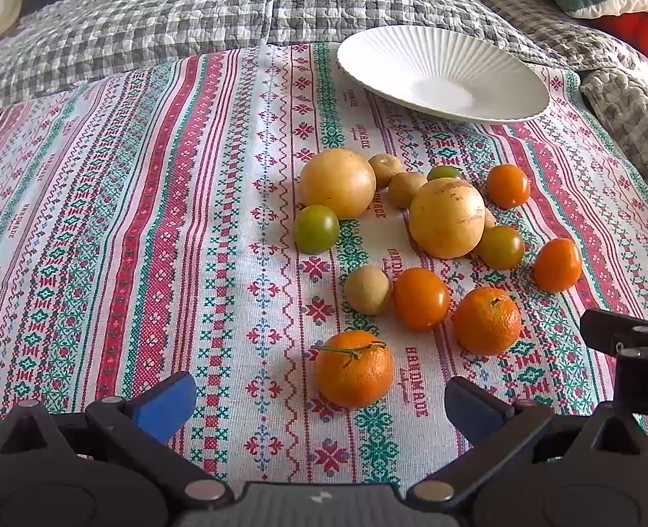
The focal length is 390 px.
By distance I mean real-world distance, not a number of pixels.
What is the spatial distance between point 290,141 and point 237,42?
0.663ft

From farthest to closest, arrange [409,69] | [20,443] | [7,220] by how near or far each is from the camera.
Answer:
[409,69] → [7,220] → [20,443]

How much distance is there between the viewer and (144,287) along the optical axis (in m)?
0.224

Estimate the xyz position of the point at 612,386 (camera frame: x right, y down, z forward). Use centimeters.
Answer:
(17.7, 7.2, 18.0)

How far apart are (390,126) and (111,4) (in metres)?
0.480

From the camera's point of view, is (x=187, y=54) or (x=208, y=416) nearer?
(x=208, y=416)

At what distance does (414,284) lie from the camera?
20.2 cm

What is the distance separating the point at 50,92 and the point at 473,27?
1.855ft

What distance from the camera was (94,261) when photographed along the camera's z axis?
0.771 feet

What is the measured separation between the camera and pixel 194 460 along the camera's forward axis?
0.524 ft

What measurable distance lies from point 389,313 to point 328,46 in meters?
0.336

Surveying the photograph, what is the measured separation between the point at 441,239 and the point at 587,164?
21.5 cm

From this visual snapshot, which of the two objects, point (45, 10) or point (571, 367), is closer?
point (571, 367)

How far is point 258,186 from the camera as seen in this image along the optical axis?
271 millimetres

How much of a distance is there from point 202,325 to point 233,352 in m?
0.026

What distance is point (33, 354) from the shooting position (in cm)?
19.5

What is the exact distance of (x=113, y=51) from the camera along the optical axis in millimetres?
388

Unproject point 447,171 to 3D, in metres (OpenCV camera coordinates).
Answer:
(0.088, -0.067, 0.263)

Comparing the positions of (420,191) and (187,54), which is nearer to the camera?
(420,191)

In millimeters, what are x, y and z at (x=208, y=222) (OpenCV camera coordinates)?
(-78, -28, 253)

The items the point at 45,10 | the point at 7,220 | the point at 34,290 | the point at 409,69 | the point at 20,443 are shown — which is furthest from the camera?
the point at 45,10

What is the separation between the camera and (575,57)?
0.384 m

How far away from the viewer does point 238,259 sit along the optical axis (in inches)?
9.09
